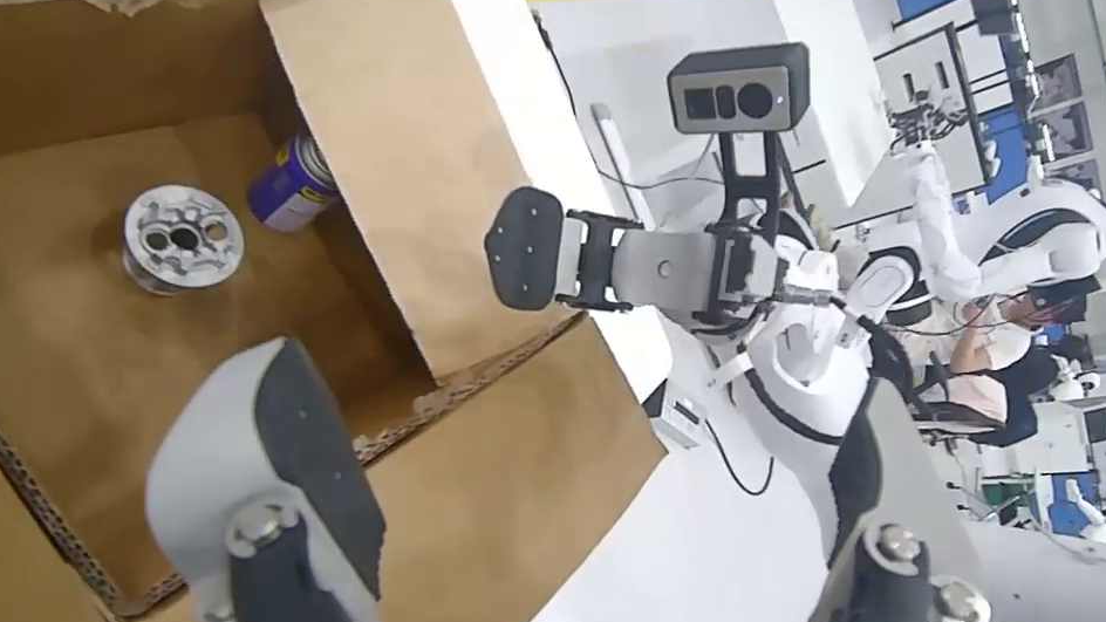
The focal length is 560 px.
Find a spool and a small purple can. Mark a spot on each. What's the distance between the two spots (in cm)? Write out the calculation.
Spool: at (182, 240), depth ~ 32.3 cm
Small purple can: at (286, 197), depth ~ 35.0 cm
Offset in the image plane ~ 5.9 cm
Depth offset = 35.0 - 32.3 = 2.7 cm
Total distance = sqrt(offset in the image plane**2 + depth offset**2) = sqrt(5.9**2 + 2.7**2) = 6.5 cm
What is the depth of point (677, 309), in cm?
28.0
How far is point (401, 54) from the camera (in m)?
0.320
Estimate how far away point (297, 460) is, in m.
0.087
